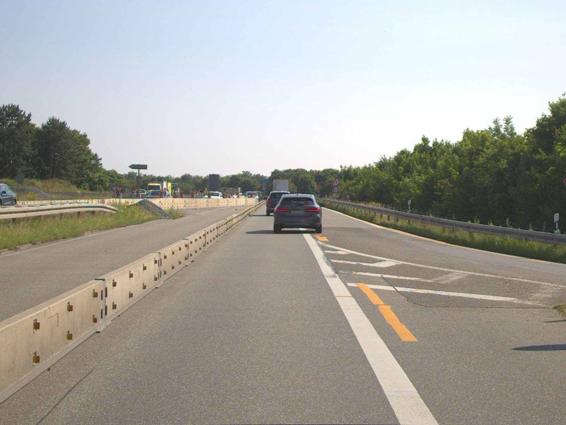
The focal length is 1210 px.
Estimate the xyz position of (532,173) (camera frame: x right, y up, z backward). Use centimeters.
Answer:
(1024, 160, -4947)

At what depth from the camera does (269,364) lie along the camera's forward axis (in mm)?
10513

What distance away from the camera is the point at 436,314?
48.9ft

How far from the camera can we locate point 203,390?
30.1 feet

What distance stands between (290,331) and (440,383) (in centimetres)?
364

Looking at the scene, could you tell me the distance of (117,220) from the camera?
47564 millimetres

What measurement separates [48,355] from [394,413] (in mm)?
3037

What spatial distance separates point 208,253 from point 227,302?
12089 mm

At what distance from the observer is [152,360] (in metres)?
10.7

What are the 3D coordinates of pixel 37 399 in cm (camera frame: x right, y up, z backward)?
(-177, -134, -876)

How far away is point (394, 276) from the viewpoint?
71.8 feet

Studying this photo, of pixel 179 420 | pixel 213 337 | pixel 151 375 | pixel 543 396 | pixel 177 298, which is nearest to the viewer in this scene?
pixel 179 420

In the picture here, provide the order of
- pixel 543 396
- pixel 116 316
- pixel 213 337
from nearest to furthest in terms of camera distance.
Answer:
pixel 543 396 → pixel 213 337 → pixel 116 316

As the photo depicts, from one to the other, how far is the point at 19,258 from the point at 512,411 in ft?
61.0

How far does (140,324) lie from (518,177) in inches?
1680

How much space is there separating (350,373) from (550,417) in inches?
90.9

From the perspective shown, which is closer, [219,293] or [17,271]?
[219,293]

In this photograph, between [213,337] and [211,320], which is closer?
[213,337]

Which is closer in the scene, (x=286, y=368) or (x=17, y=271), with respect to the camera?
(x=286, y=368)

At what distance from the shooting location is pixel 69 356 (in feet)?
35.5

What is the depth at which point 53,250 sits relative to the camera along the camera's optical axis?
1142 inches

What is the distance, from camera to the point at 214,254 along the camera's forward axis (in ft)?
92.9

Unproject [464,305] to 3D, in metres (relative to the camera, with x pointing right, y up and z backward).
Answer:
(2.42, -1.24, -16.16)
